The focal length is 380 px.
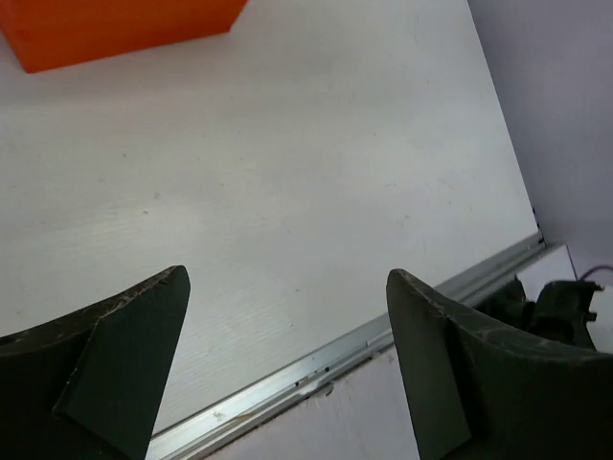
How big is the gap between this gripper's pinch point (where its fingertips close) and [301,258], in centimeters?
27.5

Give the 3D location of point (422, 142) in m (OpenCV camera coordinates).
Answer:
(0.186, -0.138, 0.565)

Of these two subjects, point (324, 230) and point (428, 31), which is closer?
point (324, 230)

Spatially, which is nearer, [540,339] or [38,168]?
[540,339]

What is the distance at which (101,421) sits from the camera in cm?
8.7

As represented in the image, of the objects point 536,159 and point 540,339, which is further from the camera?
point 536,159

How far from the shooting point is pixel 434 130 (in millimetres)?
583

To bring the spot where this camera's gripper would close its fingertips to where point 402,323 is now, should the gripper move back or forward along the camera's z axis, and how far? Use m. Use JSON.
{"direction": "back", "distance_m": 0.023}

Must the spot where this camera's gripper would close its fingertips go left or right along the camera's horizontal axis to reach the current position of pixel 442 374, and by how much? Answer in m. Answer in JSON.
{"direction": "right", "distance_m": 0.040}

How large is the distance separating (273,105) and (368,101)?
15.4 cm

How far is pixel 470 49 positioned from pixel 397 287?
705mm

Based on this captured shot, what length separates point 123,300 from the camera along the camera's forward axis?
10.5 centimetres

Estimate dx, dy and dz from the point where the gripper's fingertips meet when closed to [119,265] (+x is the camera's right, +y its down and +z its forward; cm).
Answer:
(-15.2, 1.1, 17.9)

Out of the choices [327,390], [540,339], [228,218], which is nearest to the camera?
[540,339]

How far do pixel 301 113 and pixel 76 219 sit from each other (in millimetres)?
272

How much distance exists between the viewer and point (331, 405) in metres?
0.412

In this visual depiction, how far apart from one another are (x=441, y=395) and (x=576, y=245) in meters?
0.792

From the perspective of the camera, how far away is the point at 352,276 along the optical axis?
458mm

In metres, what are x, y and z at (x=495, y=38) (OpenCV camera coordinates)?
(0.377, -0.374, 0.714)

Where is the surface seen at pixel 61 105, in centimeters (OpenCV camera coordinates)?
(-20.6, -11.1, 32.3)

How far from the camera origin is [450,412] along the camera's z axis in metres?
0.087

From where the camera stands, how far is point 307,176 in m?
0.446

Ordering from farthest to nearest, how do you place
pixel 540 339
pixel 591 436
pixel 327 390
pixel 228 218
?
pixel 327 390, pixel 228 218, pixel 540 339, pixel 591 436

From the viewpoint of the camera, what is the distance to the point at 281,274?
1.341 ft

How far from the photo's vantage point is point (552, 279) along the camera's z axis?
68.8 cm

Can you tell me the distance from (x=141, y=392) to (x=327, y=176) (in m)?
0.380

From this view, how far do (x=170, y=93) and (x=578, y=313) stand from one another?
20.47 inches
